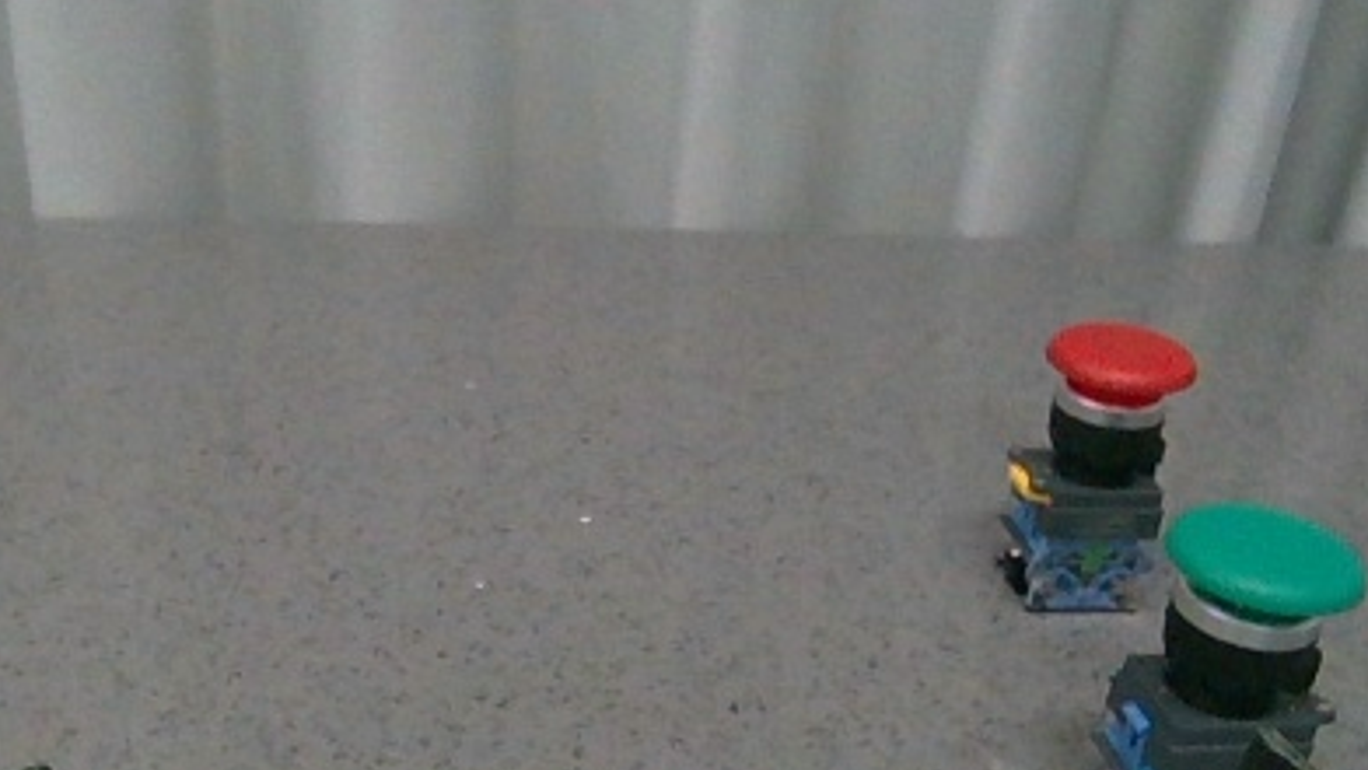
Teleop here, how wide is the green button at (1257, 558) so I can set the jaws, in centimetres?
I'd put it at 3.7 cm.

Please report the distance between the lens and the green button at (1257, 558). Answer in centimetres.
Maybe 28.4 cm.

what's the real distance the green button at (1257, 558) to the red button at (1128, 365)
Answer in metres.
~0.096 m

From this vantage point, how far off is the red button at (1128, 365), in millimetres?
It's roughly 367 mm from the lens.

